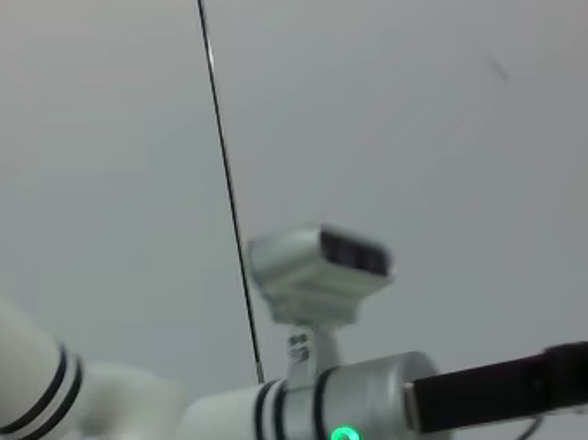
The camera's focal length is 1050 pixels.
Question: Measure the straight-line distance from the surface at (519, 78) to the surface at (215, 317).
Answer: Roughly 326 mm

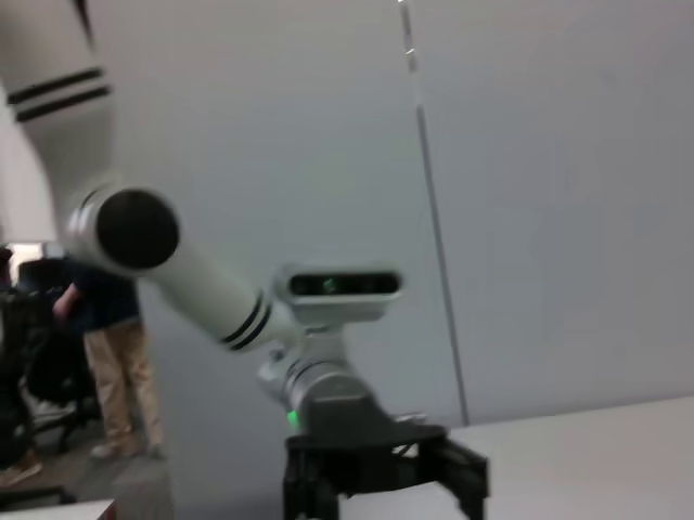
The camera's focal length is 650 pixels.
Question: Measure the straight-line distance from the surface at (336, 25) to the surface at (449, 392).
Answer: Roughly 495 mm

